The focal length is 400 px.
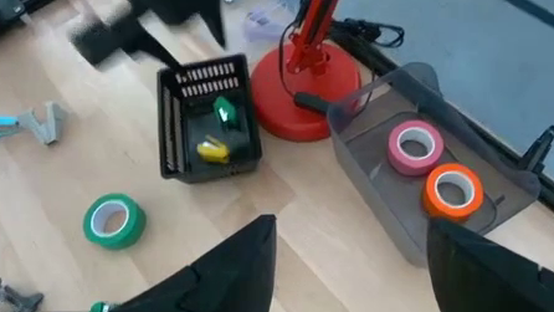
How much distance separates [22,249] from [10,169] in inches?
4.58

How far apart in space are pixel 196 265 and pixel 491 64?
175.5 cm

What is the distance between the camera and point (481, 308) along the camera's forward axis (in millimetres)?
74

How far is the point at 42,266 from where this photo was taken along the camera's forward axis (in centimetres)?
48.0

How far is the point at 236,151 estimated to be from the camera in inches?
20.28

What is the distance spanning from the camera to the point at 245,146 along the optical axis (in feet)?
1.693

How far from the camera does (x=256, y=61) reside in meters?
0.578

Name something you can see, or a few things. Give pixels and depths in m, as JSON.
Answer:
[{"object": "grey tray", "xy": [384, 210], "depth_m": 0.388}]

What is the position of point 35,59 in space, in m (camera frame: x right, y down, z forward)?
(-0.358, -0.144, 0.642)

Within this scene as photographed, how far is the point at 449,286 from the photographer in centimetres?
8.7

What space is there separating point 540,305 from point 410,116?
467 millimetres

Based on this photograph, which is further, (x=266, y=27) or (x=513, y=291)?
(x=266, y=27)

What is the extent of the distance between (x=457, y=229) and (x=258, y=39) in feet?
1.789

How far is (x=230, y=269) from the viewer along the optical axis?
0.242 ft

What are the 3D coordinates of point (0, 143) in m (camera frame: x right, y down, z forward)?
(-0.364, -0.016, 0.572)

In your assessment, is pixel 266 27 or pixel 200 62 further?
pixel 266 27

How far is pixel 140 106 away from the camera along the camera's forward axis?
22.52 inches

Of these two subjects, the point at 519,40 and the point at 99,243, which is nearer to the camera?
the point at 99,243
